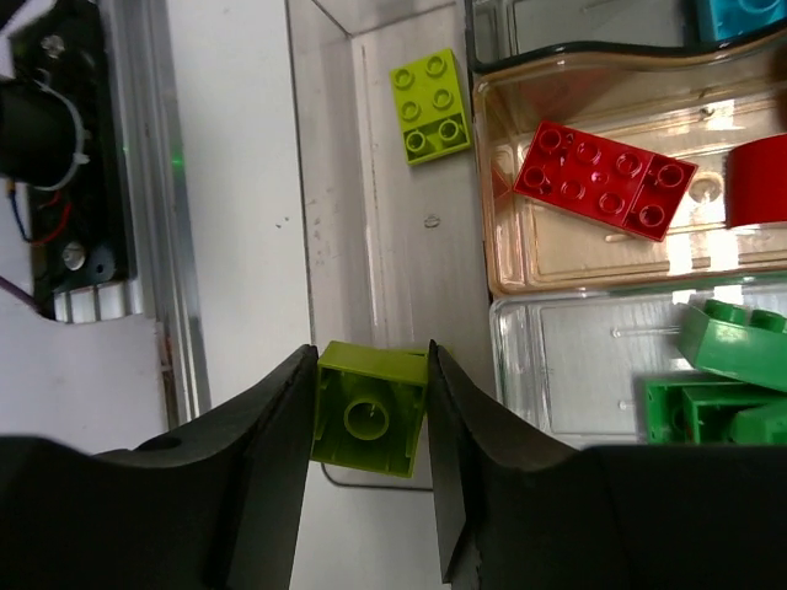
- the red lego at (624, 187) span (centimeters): 6.2
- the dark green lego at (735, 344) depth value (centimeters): 16.2
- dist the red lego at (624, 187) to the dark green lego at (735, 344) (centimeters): 7.1
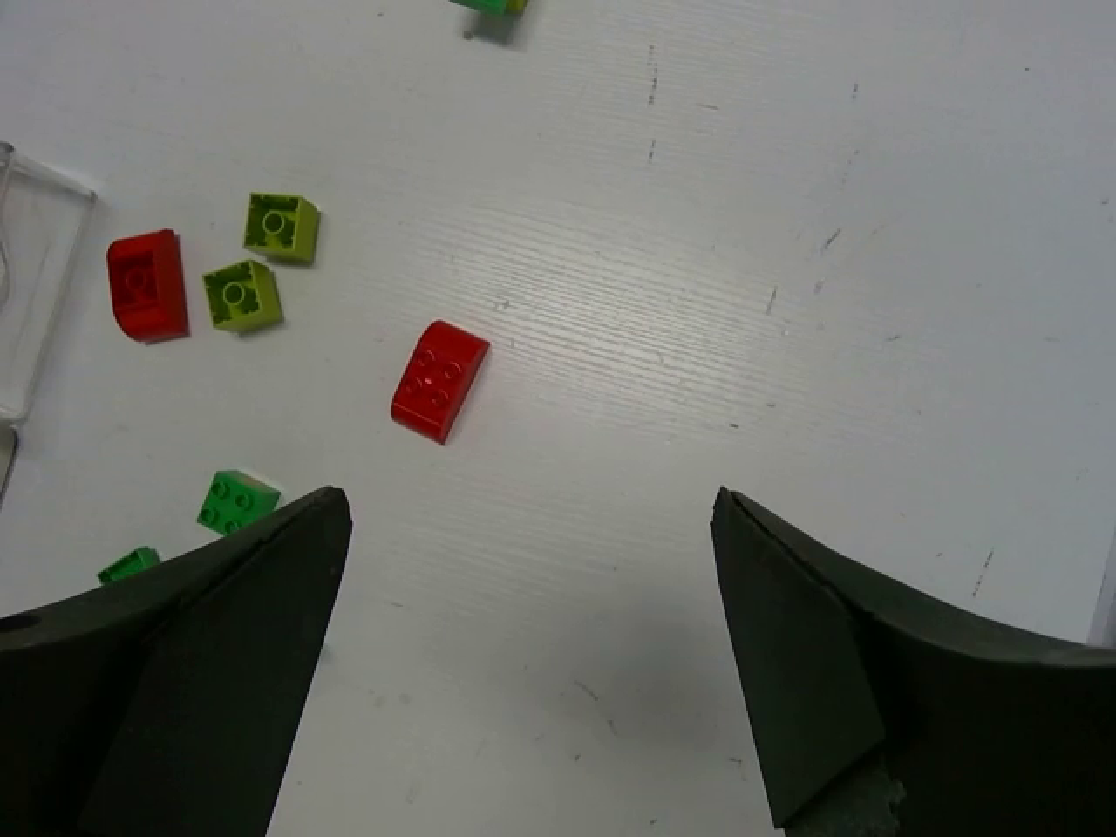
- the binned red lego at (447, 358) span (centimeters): 5.9
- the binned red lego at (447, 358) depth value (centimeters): 36.5
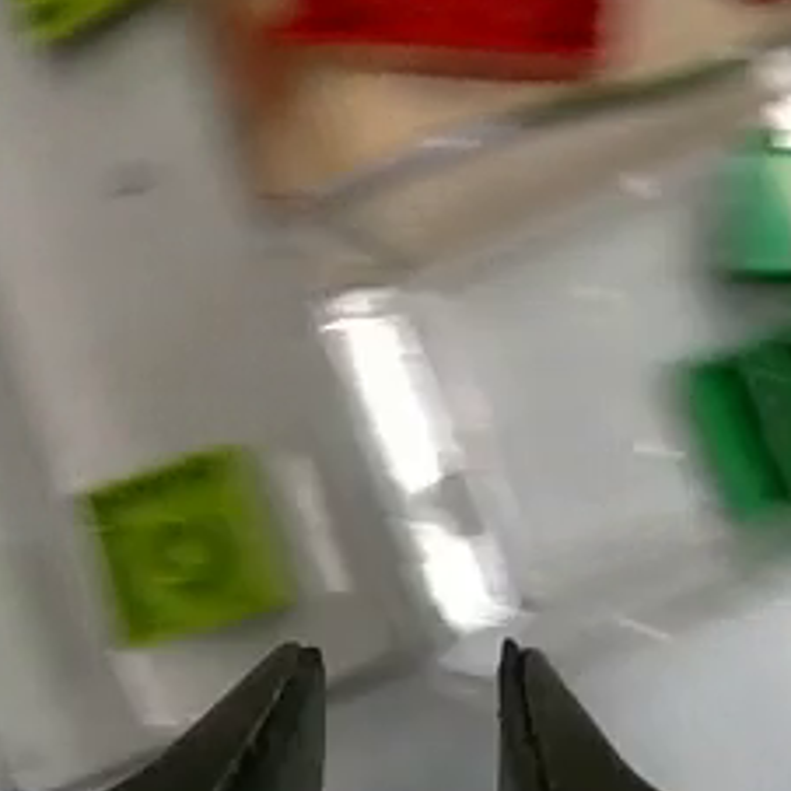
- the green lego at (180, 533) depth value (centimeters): 26.1
